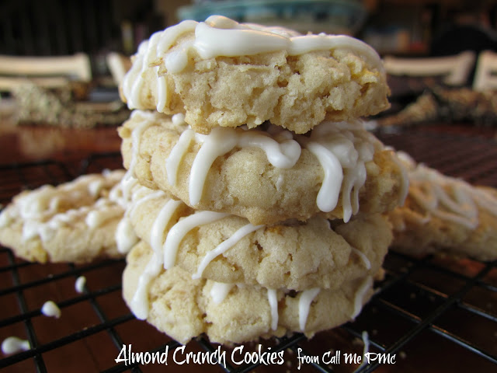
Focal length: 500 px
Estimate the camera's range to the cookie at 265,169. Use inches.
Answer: 4.8 in.
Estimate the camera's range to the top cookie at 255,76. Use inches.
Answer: 4.5 in.
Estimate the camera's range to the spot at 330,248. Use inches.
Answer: 5.4 in.
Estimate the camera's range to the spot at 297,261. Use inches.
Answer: 5.2 in.
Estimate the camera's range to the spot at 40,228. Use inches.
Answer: 6.8 in.
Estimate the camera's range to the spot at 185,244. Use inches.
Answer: 5.3 in.
